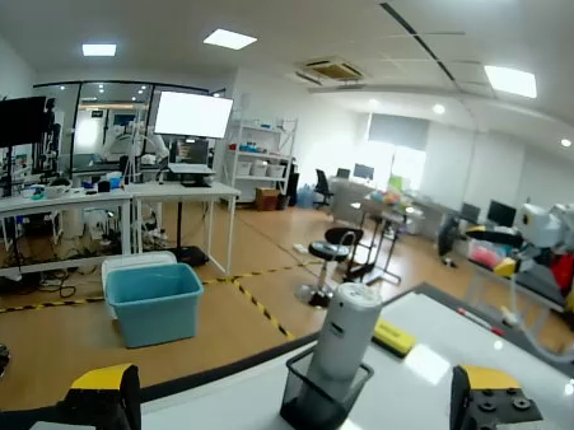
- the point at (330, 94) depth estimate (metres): 5.1
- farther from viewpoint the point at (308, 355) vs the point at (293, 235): point at (293, 235)
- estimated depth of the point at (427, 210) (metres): 4.9
